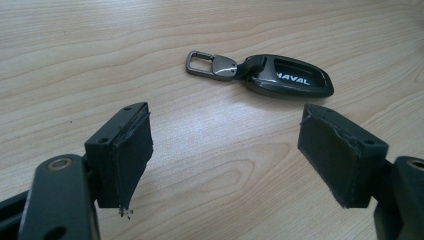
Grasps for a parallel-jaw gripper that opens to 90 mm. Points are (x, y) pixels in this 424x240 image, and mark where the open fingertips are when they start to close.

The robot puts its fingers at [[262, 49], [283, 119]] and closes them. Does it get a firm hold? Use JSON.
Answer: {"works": true}

